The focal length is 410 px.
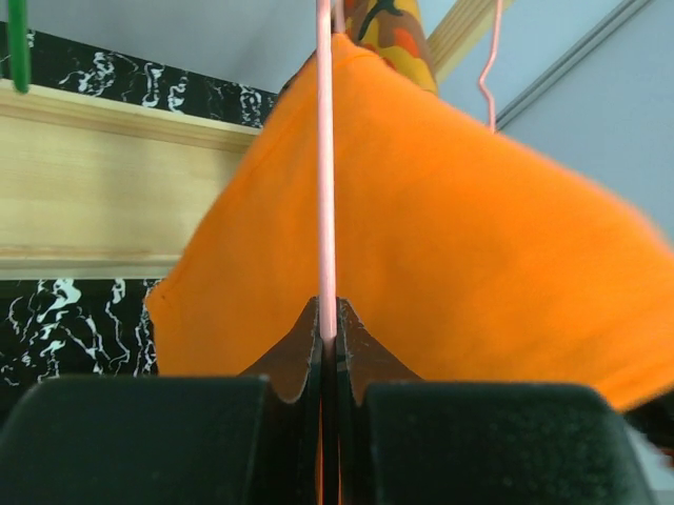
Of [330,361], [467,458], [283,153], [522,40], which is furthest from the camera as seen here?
[522,40]

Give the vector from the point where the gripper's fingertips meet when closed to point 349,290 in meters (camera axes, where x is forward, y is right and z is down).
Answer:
(0.029, 0.006, -0.004)

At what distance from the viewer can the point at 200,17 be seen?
2.060 feet

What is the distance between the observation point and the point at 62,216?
0.48m

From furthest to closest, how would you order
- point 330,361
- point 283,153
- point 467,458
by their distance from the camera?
point 283,153 → point 330,361 → point 467,458

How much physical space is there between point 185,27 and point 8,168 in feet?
1.10

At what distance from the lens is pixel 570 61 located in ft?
2.85

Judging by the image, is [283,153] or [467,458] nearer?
[467,458]

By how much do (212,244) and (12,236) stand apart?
0.36 metres

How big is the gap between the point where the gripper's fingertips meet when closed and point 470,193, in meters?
0.07

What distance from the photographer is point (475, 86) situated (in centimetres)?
90.7

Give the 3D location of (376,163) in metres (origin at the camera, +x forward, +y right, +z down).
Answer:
(0.183, 0.017, -0.041)

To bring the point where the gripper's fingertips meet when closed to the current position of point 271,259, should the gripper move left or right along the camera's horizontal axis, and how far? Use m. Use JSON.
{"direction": "left", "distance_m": 0.032}

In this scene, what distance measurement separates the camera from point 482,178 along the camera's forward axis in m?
0.16

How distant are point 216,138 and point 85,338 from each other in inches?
13.30

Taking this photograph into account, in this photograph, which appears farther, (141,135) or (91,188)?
(141,135)

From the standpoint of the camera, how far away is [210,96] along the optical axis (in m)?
0.70

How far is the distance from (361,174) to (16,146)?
0.52m

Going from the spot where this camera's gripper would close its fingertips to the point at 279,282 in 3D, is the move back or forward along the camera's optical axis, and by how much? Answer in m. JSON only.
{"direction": "forward", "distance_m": 0.050}

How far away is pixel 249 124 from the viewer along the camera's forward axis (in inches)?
28.44

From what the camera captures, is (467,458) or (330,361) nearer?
(467,458)

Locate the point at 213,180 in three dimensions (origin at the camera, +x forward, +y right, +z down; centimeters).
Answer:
(61.8, -18.9, -11.5)

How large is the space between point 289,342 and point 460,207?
94 mm

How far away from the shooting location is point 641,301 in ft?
0.42

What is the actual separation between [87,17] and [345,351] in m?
0.72

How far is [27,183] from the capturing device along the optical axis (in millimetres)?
481

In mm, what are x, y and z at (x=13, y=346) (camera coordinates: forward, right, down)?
(408, -328, 91)
